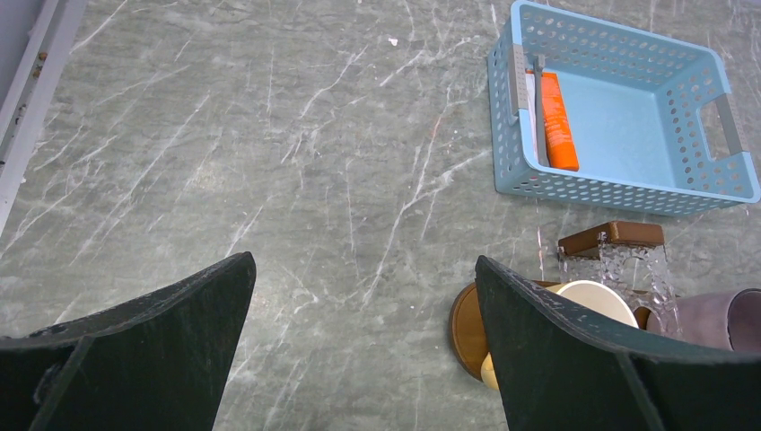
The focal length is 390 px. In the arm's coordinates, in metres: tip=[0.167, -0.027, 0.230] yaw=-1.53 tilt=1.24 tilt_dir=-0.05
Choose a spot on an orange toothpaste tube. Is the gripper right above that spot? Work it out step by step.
Orange toothpaste tube: at (558, 121)
Going straight down, the gripper lands at: (307, 315)
Offset right in the image ~ 0.277 m
Offset up in the image ~ 0.231 m
Image right, in the arm's axes = (cos(yaw), sin(yaw)) = (cos(-1.53), sin(-1.53)) = (0.041, -0.999)
Image up, in the arm's axes = (-sin(yaw), cos(yaw)) = (0.999, 0.041)
Move = offset right * image right + offset up * image up = 0.277 * (0.041, -0.999) + 0.231 * (0.999, 0.041) = (0.242, -0.267) m
New position = tip + move = (0.167, -0.027) + (0.242, -0.267) = (0.409, -0.294) m
Length of the move = sqrt(0.242**2 + (-0.267)**2) = 0.360 m
Lined up (within 0.02 m)? 0.360 >= 0.02, so no
